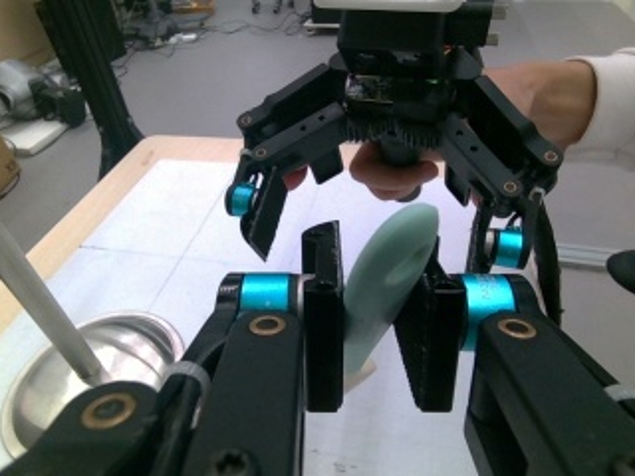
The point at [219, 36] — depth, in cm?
301.8cm.
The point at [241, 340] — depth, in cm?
6.5cm.
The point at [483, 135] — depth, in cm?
21.5cm.
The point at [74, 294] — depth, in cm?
44.8cm.
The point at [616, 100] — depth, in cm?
25.6cm.
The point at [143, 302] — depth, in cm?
43.4cm.
